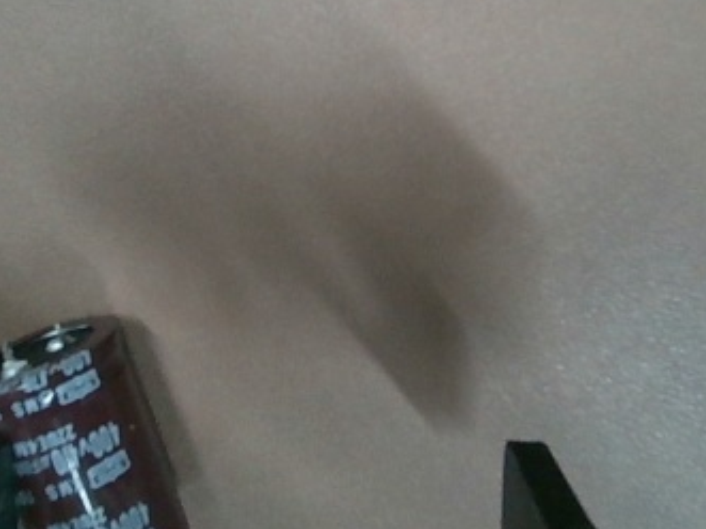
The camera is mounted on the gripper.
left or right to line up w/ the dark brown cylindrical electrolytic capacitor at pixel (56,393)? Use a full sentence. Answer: In the photo, the dark brown cylindrical electrolytic capacitor at pixel (56,393) is found to the left of the gripper.
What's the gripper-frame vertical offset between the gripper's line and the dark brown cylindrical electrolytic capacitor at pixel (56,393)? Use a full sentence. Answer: Viewed through the wrist-mounted camera, the dark brown cylindrical electrolytic capacitor at pixel (56,393) is displaced vertically from the gripper's boresight by 27 mm up.
